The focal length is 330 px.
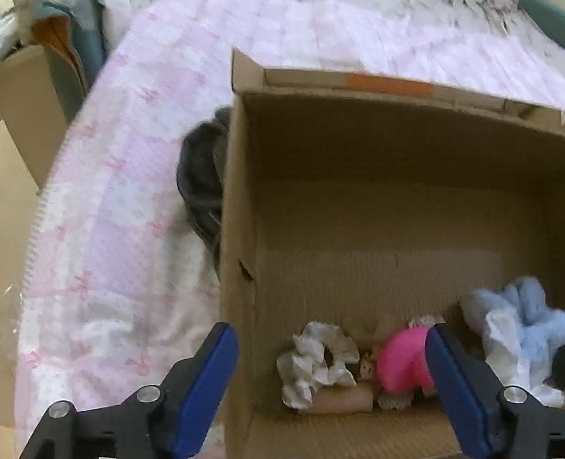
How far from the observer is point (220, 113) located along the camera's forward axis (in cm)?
26.5

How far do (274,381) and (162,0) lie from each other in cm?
65.7

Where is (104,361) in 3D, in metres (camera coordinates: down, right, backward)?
(0.093, -0.134, -0.206)

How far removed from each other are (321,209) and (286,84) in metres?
0.153

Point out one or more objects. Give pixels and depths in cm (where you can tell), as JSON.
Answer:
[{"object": "white cloth", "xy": [509, 352], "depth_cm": 15.1}, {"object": "pink quilt", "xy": [129, 173], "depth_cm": 32.0}, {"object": "white scrunchie", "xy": [319, 366], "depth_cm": 19.8}, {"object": "pink plush", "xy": [403, 361], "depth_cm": 18.2}, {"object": "open cardboard box", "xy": [249, 206]}, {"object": "dark garment", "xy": [200, 179], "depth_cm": 28.3}]

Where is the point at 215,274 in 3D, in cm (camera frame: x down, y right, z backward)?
(3.6, -5.5, -26.5)

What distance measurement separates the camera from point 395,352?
0.186 metres

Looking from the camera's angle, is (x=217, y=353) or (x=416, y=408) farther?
(x=416, y=408)

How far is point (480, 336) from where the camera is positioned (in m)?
0.198

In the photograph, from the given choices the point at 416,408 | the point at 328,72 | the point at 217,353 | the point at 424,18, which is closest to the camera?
the point at 217,353

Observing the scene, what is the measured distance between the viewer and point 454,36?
2.215ft

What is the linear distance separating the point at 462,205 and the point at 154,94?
0.381 metres

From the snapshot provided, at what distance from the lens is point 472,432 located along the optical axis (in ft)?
0.190

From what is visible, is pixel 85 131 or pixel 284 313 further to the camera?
pixel 85 131

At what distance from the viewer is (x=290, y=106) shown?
168mm

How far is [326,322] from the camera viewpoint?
0.742 ft

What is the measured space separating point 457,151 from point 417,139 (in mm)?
36

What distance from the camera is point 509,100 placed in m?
0.303
